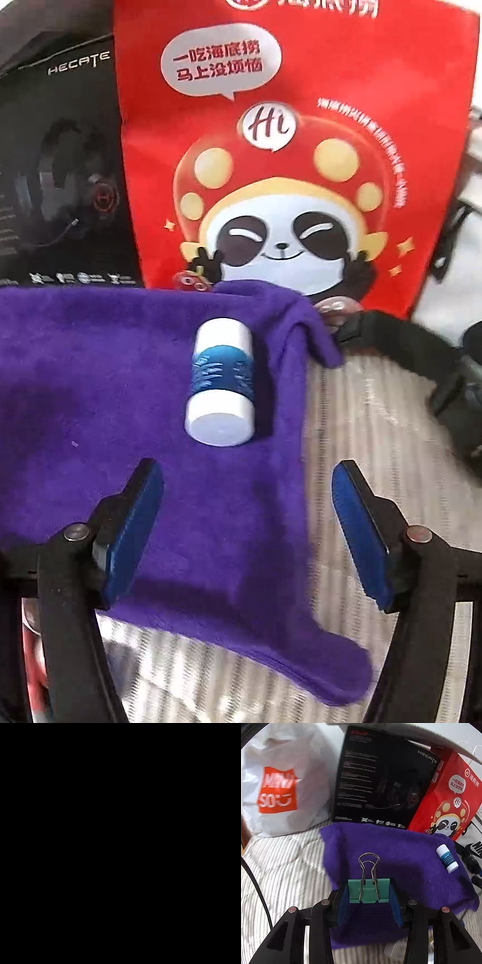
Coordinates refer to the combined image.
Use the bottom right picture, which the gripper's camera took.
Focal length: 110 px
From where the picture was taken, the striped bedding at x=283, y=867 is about 172 mm away.
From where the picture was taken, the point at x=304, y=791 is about 154 mm away.
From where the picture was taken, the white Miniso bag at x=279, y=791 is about 128 mm away.
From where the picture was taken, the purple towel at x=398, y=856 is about 236 mm away.
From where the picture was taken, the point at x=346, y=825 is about 225 mm away.
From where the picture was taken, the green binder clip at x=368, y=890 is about 106 mm away.
